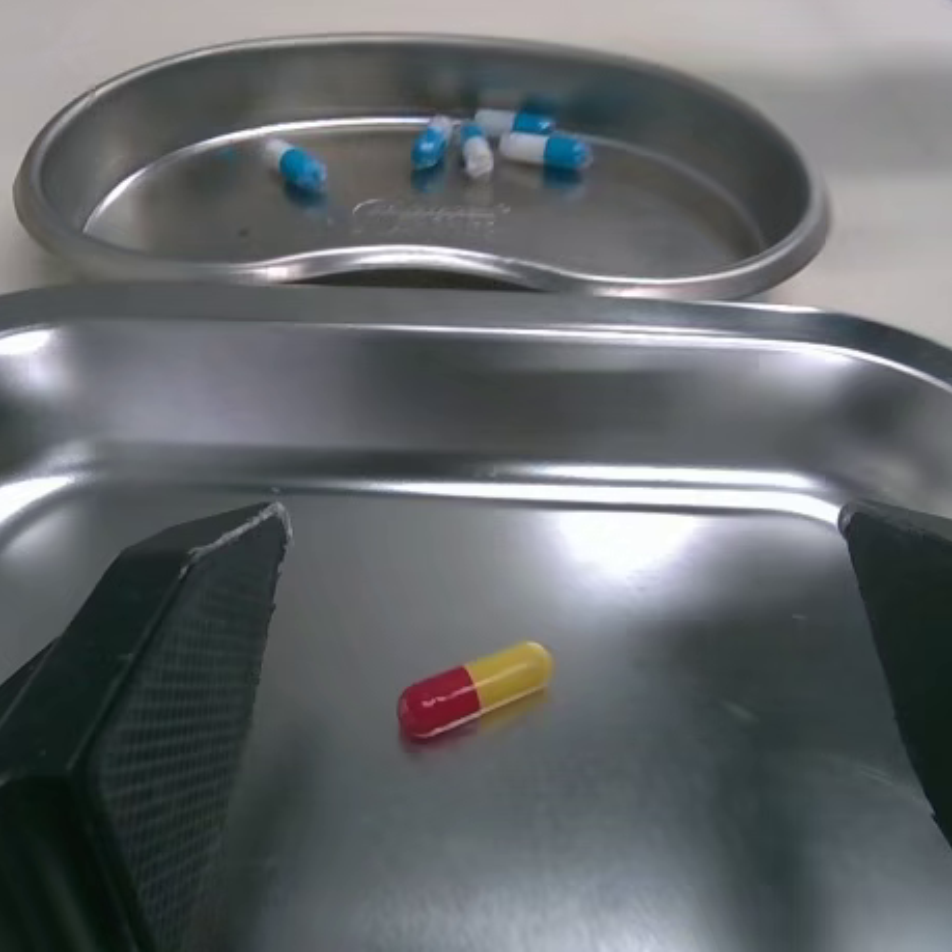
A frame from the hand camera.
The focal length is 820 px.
**Question:** How far does the red-yellow capsule near (476, 687) extend at its longest, in meters? Return JSON.
**Answer:** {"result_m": 0.024}

**Question:** Depth estimate for the red-yellow capsule near (476, 687), please. Measure in meters. Return JSON.
**Answer:** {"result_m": 0.119}

